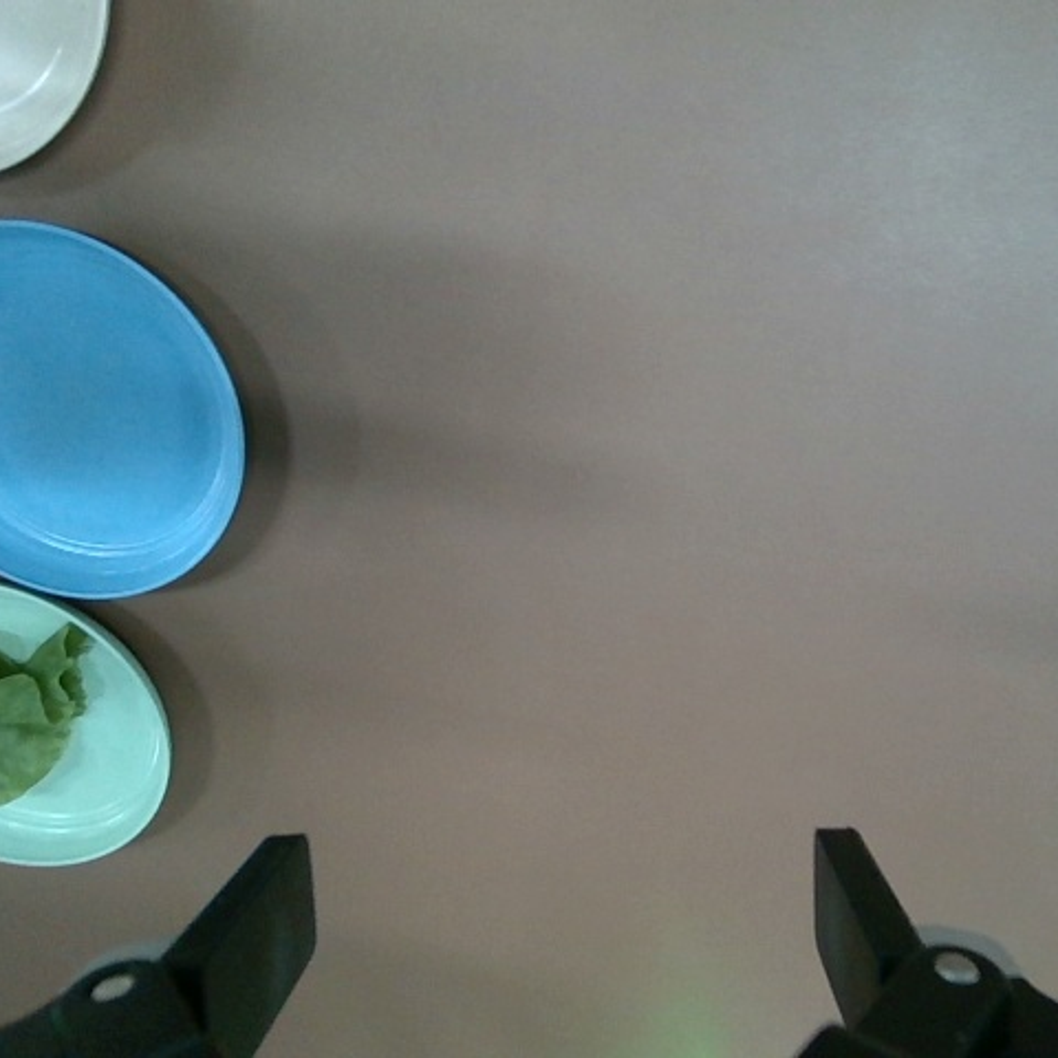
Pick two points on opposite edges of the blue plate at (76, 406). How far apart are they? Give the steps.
Real size ≈ 19.4 cm
Edge pixels: (78, 234), (78, 596)
Apparent size = 596 − 234 = 362 px
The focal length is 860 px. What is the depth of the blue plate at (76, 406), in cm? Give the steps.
Distance = focal length × real size / apparent size = 860 × 19.4 / 362 = 46.1 cm
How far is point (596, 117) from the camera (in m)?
0.40
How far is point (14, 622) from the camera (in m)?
0.50
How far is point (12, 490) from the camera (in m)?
0.47
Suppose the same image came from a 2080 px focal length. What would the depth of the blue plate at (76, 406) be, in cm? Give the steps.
Distance = focal length × real size / apparent size = 2080 × 19.4 / 362 = 111.5 cm
